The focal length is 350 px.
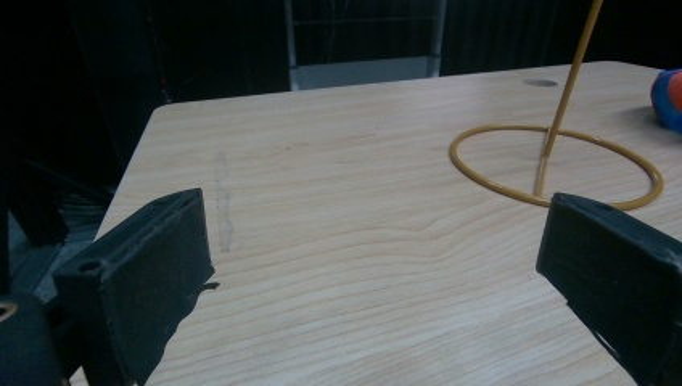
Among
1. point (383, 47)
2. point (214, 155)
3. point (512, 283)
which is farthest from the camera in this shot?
point (383, 47)

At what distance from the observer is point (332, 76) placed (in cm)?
178.6

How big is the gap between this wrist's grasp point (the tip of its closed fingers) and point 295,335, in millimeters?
81

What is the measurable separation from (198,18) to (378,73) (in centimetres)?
90.6

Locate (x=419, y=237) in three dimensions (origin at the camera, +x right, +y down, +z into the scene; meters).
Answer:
(0.049, 0.028, 0.220)

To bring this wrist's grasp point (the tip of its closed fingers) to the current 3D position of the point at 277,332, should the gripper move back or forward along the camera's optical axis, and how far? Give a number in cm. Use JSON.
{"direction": "forward", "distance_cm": 4.9}

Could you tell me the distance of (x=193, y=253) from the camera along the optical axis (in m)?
0.082

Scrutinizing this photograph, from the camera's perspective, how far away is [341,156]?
0.323 m

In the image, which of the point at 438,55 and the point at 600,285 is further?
the point at 438,55

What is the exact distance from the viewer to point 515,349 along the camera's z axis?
0.498ft

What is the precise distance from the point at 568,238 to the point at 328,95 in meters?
0.443

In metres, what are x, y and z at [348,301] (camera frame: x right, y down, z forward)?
(0.004, 0.055, 0.177)

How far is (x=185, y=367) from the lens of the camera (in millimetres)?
148

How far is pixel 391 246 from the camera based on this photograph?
0.699 feet

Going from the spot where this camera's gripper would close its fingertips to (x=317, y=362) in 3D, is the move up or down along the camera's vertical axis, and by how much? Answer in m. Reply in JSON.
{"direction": "down", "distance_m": 0.065}

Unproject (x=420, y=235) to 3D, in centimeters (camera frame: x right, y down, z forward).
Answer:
(5.0, 2.7, 22.1)

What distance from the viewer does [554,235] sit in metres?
0.087

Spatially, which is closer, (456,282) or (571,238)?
(571,238)

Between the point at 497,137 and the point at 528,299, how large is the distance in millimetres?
220

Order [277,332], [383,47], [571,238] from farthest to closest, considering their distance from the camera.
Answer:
[383,47] > [277,332] > [571,238]

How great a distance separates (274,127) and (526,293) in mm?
301

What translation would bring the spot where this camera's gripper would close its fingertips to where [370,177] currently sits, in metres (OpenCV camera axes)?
(0.015, -0.020, 0.174)

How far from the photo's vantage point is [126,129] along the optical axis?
4.177ft

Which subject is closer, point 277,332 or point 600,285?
point 600,285

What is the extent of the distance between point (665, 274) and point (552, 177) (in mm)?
249

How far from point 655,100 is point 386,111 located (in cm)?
28.1

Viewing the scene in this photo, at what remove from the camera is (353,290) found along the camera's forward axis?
183 mm
